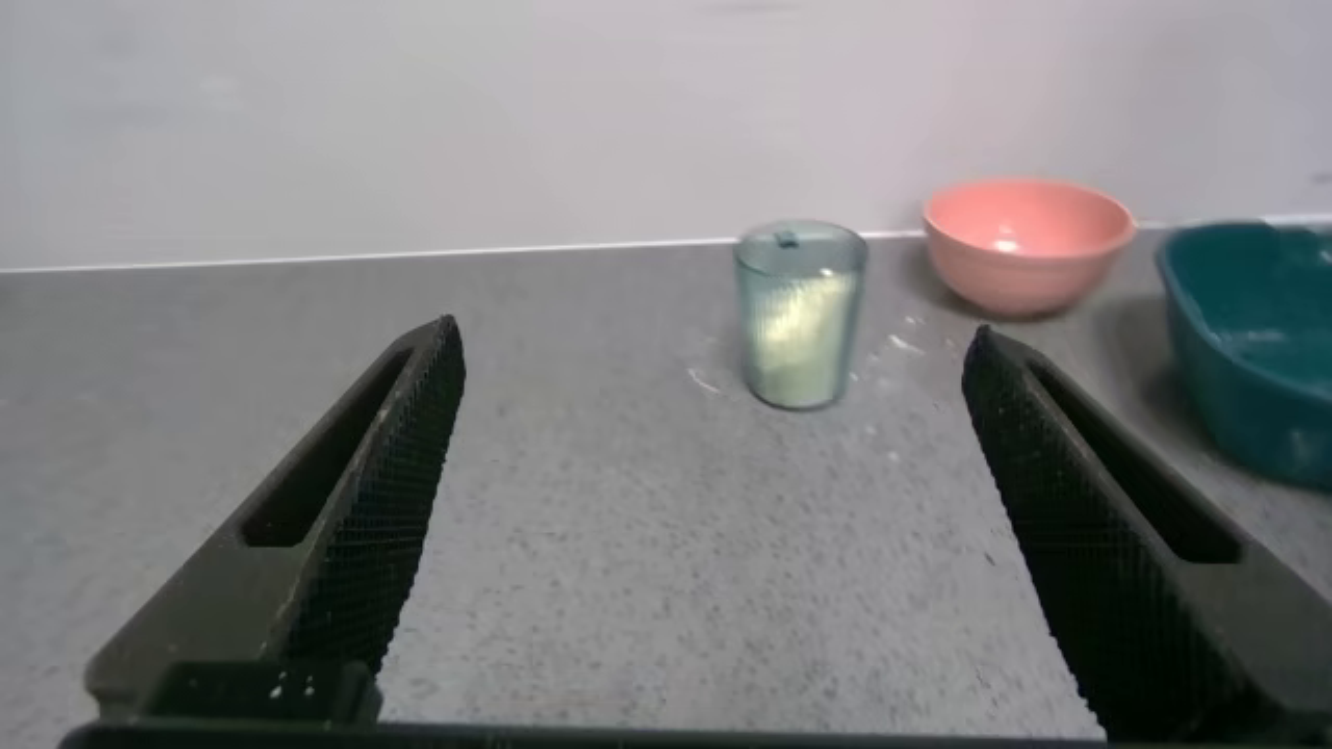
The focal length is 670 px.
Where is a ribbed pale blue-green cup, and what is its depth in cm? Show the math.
Location: (798, 256)
Edge pixels: (801, 221), (801, 408)
Size in the image = 408 - 221 = 187 px
True size ≈ 13.2 cm
Depth = focal length · true size / size in the image = 670 · 13.2 / 187 = 47.3 cm
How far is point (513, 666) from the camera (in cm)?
33.4
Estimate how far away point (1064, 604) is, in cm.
9.0
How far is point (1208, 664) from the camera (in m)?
0.067
